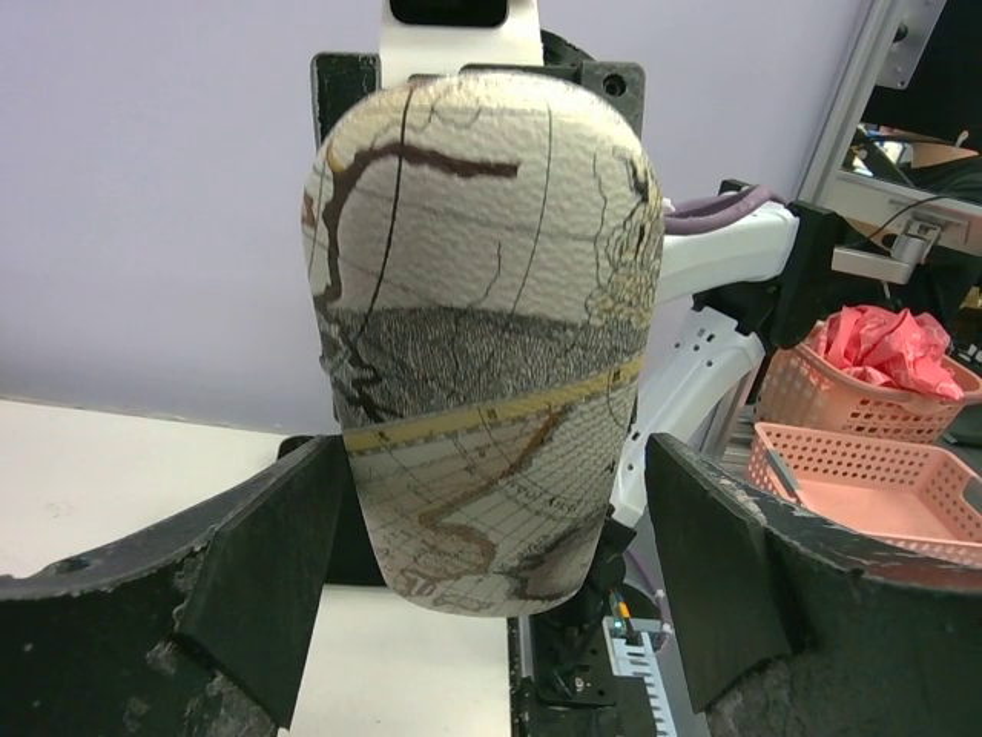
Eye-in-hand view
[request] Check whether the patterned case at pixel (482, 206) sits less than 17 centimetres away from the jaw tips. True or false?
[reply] true
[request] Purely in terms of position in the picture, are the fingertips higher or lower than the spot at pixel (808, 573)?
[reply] higher
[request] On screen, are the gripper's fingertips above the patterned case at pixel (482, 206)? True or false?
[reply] false
